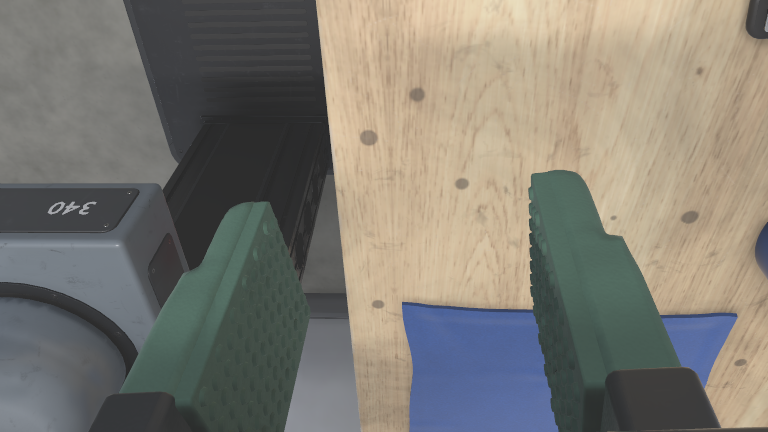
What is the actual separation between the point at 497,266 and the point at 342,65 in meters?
0.24

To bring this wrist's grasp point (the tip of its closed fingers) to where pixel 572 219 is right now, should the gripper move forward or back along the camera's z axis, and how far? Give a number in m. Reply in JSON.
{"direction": "back", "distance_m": 0.031}

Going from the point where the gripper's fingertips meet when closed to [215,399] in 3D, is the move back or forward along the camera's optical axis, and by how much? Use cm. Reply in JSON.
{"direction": "back", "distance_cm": 4.0}

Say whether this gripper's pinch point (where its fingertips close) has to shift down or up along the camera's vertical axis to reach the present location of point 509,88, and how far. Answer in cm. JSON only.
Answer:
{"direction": "up", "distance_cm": 10.2}

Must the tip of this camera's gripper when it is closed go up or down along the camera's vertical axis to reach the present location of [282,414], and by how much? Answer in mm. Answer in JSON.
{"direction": "down", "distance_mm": 35}

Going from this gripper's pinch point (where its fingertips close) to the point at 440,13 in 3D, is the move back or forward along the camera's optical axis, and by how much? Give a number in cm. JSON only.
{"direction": "forward", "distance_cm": 24.3}

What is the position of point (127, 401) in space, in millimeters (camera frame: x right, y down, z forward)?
(-39, 28, 83)

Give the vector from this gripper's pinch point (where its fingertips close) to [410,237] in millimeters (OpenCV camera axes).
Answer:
(18, 11, 365)

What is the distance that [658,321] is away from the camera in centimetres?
8.0

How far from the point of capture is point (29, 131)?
1.50 meters

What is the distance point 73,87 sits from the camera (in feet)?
4.63

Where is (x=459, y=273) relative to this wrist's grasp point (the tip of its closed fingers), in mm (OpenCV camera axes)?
(66, 46, 390)

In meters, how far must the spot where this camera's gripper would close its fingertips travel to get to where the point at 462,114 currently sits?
0.31

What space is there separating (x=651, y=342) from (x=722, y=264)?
502mm

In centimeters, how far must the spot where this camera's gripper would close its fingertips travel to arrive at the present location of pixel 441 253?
37.9

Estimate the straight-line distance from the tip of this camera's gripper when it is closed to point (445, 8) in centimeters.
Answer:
28.5

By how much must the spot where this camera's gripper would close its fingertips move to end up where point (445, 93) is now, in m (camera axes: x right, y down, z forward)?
(0.040, -0.099, 0.279)

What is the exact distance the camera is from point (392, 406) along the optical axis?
659 mm

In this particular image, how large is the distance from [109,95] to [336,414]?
1030 millimetres

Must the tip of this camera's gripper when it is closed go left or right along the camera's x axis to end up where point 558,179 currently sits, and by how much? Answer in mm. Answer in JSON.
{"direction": "right", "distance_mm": 29}
